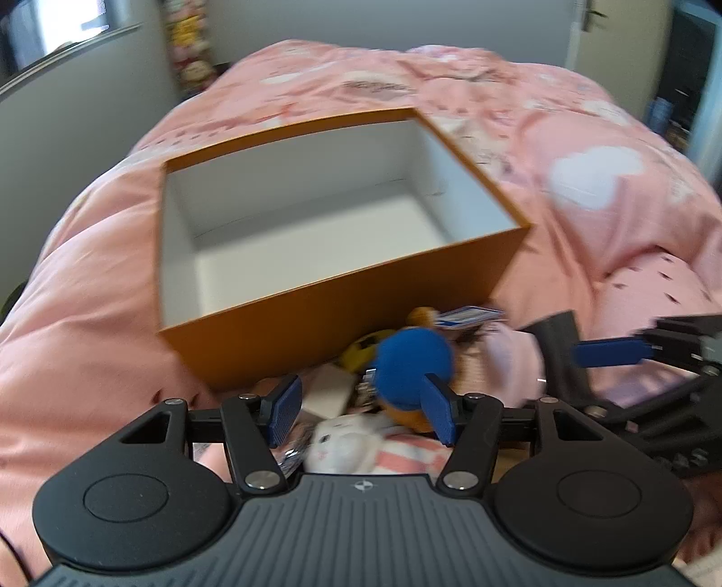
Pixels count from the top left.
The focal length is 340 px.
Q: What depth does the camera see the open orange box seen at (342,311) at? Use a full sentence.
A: In camera coordinates, the open orange box seen at (342,311) has a depth of 23.8cm.
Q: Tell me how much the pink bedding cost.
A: I can't tell what the bedding cost from a photo.
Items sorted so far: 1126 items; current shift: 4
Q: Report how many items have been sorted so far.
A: 1126 items
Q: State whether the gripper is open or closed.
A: It's open.
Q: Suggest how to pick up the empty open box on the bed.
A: Grip one of its walls gently.
